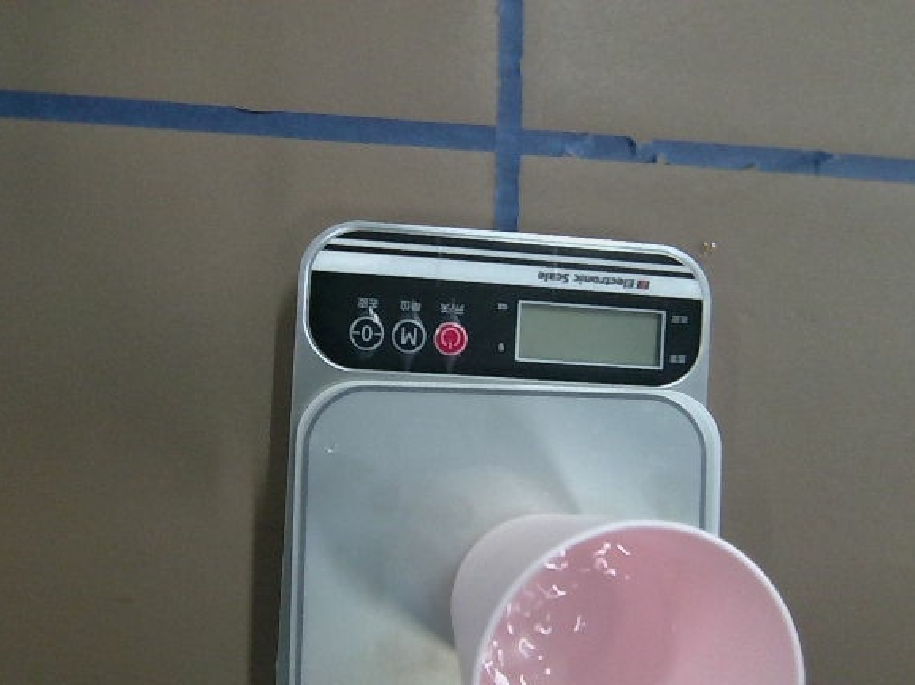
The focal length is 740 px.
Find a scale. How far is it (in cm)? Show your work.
Pixel: (489, 379)
Edge pixels: (290, 489), (719, 512)
Size in pixels = √((719 − 290)² + (512 − 489)²) = 430 px
Actual size ≈ 16.6 cm
Depth = focal length × actual size ÷ size in pixels = 740 × 16.6 ÷ 430 = 28.6 cm
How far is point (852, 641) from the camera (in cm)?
30.9
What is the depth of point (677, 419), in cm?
28.8
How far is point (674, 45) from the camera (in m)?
0.311
